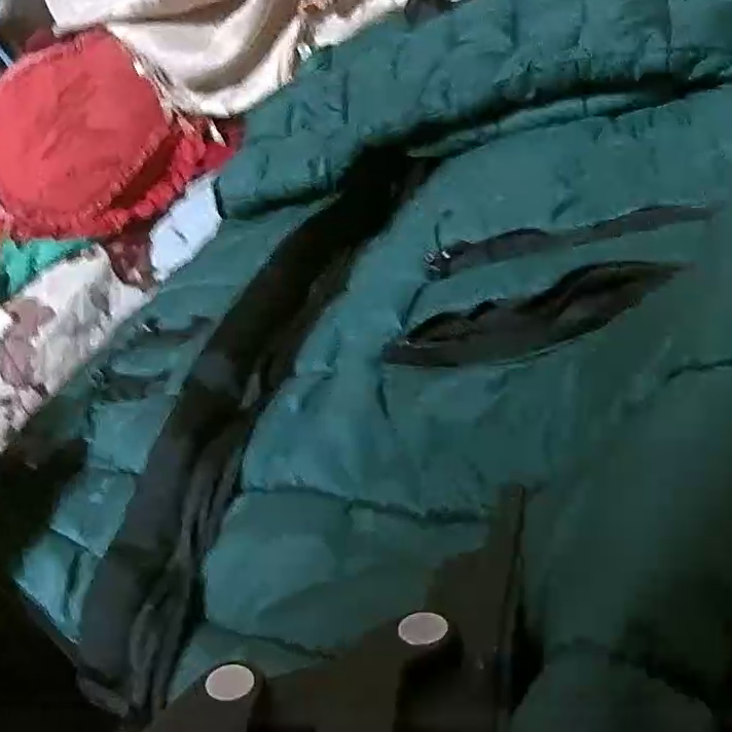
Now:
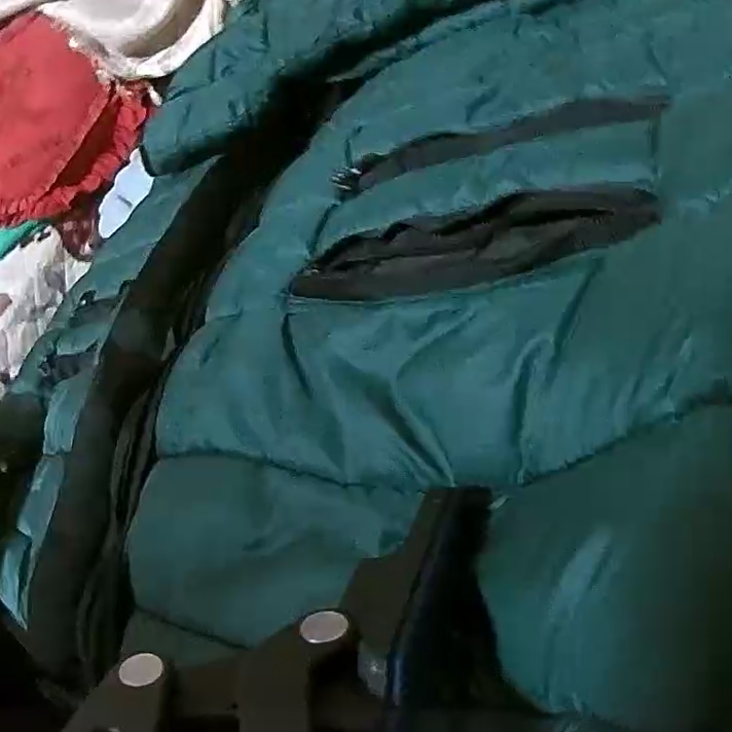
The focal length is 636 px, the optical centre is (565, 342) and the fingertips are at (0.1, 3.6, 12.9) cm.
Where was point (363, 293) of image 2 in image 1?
[448, 360]
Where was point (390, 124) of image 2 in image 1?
[477, 213]
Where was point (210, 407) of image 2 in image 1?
[303, 451]
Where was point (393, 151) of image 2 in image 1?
[482, 241]
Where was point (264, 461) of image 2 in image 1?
[354, 501]
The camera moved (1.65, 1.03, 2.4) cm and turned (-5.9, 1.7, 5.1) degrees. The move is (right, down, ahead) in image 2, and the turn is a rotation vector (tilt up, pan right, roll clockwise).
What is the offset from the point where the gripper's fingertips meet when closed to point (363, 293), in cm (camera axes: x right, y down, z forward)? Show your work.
Match in image 1: (448, 360)
Lens distortion: too large to triangulate
Depth by eye ≈ 16.3 cm
Right of the camera ≈ -5.4 cm
Down from the camera ≈ -1.3 cm
From the fingertips = (right, down, depth) - fingertips = (-5.4, -1.3, 16.3) - (0.1, 3.6, 12.9) = (-5.5, -4.9, 3.4) cm
Between the fingers? no
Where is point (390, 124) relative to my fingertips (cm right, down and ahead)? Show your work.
Match in image 1: (477, 213)
Lens distortion: too large to triangulate
Depth by eye ≈ 22.6 cm
Right of the camera ≈ -6.7 cm
Down from the camera ≈ -8.3 cm
From the fingertips = (right, down, depth) - fingertips = (-6.7, -8.3, 22.6) - (0.1, 3.6, 12.9) = (-6.8, -11.9, 9.7) cm
Between the fingers? no
